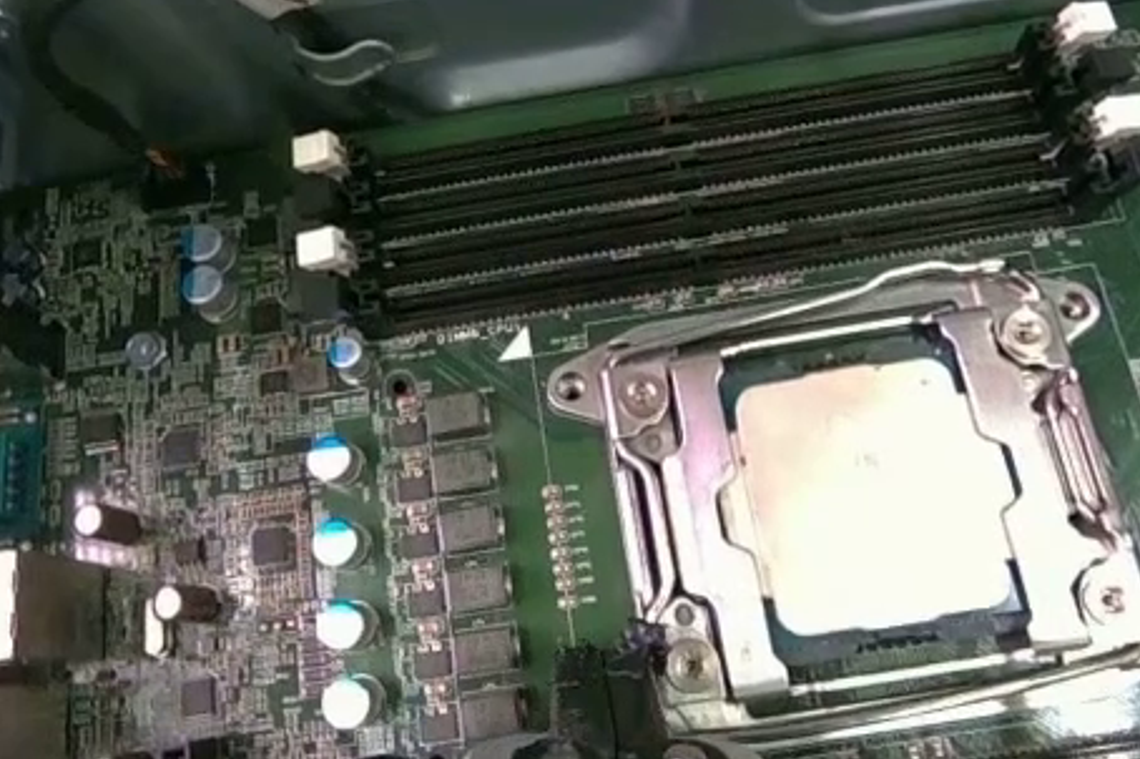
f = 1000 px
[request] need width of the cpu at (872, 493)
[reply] My estimate is 0.049 metres.
